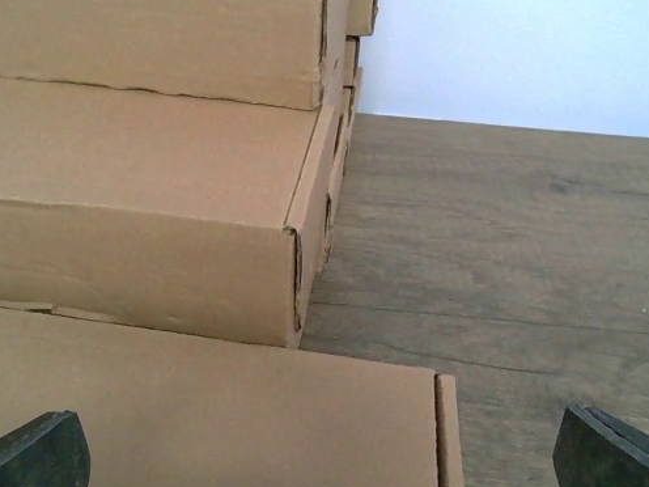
To aim the arm at the brown creased cardboard paper box at (238, 453), jog it 0.024 m left and 0.043 m down.
To reach the wood grain, the hand has to go right.
Along the tool axis, the brown creased cardboard paper box at (238, 453) sits beyond the tool tip by 0.039 m.
Along where the gripper points, the separation between its tips and the wood grain is 0.205 m.
